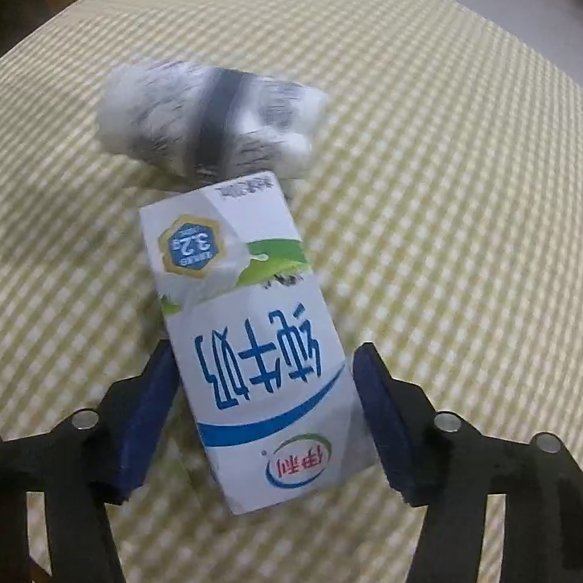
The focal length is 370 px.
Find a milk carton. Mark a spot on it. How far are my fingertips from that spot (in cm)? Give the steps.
Where the fingertips would meet: pixel (269, 360), depth ≈ 12.9 cm
Milk carton: pixel (250, 340), depth ≈ 9.8 cm
Forward = object depth - fingertip depth = 9.8 - 12.9 = -3.1 cm
Right of the fingertips ≈ -0.5 cm
Down from the fingertips ≈ -1.5 cm
Straight-line distance = sqrt(forward^2 + right^2 + down^2) = sqrt((-3.1)^2 + (-0.5)^2 + (-1.5)^2) = 3.5 cm
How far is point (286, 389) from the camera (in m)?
0.097
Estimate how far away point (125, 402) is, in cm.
7.9
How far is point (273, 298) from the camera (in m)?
0.100
